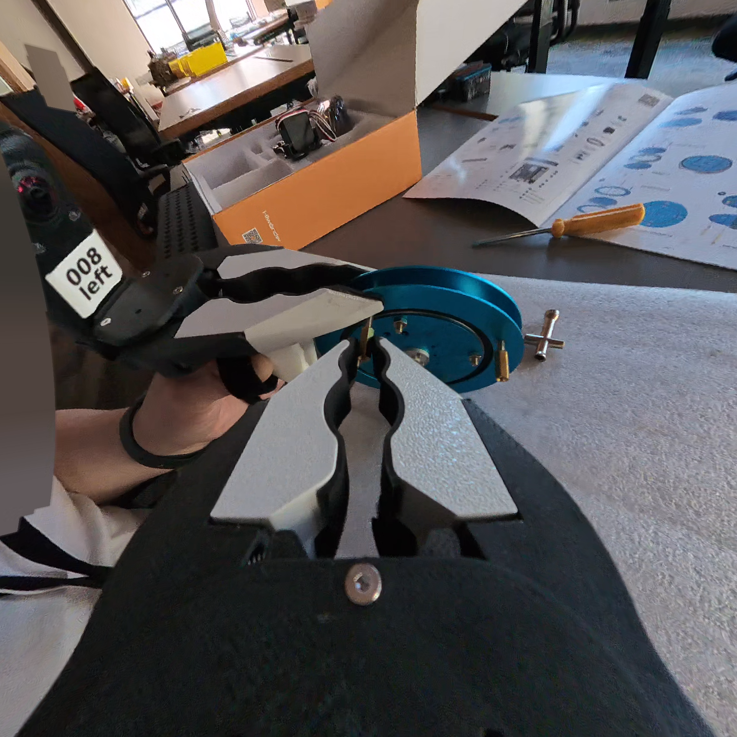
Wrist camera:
Q1. Is the surface at (456, 360) nearer to the point the photo was taken from than the surface at (149, 595)?
A1. Nope.

Q2. How much distance separates the camera from the surface at (449, 29)? Round it. Spell it out.
A2. Thirty-six centimetres.

Q3. Which of the surface at (446, 15) and the surface at (710, 301) is at the front, depth-wise?
A3. The surface at (710, 301).

Q4. Can you measure the surface at (437, 358) to the surface at (456, 360)? Round it. Spell it out.
A4. One centimetre.

Q5. How far off is the surface at (222, 345) from whoever took this picture? Round it. Spell it out.
A5. Fourteen centimetres.

Q6. how far away is the surface at (437, 358) from the camera in this shot
Round it. Spell it out.
A6. Nineteen centimetres.

